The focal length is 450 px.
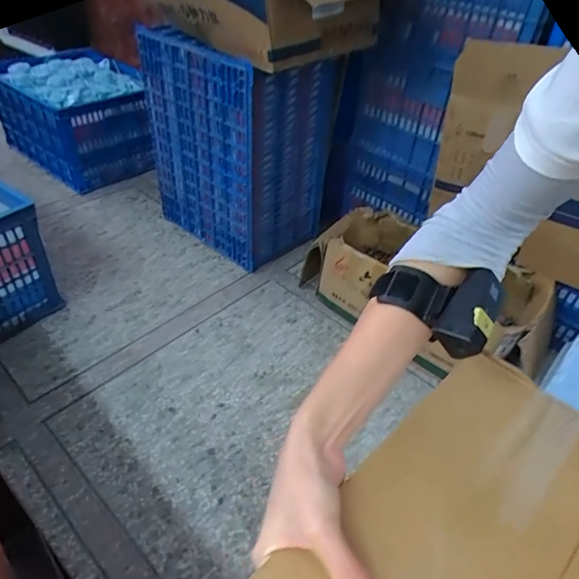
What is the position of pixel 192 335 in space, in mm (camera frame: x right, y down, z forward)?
(-340, 161, 1588)

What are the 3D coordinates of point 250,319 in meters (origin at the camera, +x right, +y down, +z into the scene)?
(-0.146, 0.113, 1.678)

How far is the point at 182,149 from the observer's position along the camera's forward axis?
1.857 metres

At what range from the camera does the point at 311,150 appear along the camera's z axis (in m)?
1.846

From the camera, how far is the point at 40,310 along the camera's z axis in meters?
1.543

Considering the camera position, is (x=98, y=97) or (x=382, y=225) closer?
(x=382, y=225)

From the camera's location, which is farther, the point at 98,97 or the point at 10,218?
the point at 98,97

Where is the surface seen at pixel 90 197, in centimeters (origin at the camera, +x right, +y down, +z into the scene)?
(-94.9, -43.7, 214.9)

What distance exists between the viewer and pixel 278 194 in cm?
181.4

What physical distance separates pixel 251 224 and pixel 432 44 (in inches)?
34.69

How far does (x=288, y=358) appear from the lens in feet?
5.014

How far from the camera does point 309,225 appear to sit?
2.063 m

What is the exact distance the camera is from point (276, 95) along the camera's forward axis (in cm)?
151.7

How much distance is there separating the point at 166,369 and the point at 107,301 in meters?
0.398

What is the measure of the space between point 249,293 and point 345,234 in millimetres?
457

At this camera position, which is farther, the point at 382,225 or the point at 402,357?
the point at 382,225

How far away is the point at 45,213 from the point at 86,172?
0.311 meters

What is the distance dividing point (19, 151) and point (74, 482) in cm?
191.7

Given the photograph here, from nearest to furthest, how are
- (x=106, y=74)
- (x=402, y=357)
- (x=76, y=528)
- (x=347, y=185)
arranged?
(x=402, y=357), (x=76, y=528), (x=347, y=185), (x=106, y=74)

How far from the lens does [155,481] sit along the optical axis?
117.8 centimetres

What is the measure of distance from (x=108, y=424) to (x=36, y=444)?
18.4 cm

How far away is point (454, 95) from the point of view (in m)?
1.427

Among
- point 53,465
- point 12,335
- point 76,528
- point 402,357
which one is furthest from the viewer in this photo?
point 12,335
